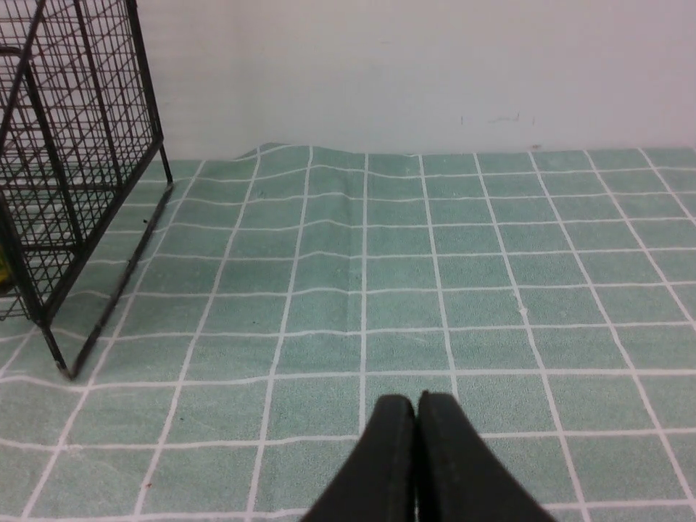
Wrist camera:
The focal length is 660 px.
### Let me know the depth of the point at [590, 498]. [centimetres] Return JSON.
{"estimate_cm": 28.0}

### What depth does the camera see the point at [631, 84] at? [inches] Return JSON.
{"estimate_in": 21.9}

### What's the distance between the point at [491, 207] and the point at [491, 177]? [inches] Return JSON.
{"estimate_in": 2.1}

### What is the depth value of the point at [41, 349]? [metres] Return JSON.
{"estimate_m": 0.370}

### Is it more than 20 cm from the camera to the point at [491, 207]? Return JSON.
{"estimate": true}

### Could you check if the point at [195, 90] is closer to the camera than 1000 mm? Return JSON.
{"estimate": true}

